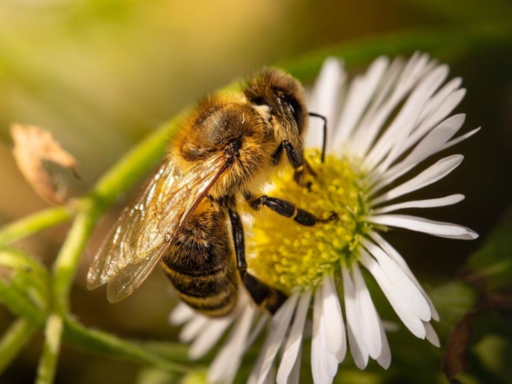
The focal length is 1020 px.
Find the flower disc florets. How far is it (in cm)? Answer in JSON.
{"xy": [317, 242], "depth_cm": 4.9}
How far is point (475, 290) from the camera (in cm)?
4.9
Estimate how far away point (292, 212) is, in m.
0.047
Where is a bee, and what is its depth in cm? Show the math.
Pixel: (210, 199)
Endpoints: (118, 301), (292, 78)
Span in the image = √((292 − 118)² + (301 − 78)²) = 283 px
Real span ≈ 1.3 cm
Depth = focal length × real span / span in the image = 1020 × 1.3 / 283 = 4.7 cm
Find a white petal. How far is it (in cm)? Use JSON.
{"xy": [424, 226], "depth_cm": 4.4}
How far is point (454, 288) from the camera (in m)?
0.050
